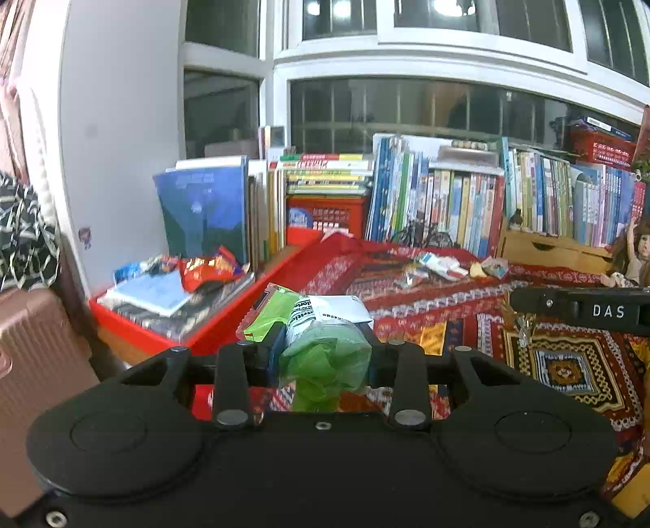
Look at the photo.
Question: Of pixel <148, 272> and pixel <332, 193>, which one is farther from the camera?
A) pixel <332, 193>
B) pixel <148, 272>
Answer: A

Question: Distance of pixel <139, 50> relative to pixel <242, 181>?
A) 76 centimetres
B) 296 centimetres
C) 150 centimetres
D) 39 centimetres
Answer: D

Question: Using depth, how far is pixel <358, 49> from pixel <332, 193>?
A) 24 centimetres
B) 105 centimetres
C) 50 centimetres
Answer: C

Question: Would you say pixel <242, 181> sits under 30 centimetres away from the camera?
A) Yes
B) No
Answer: B

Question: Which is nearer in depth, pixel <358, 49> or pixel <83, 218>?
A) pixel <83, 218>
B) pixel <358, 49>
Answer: A

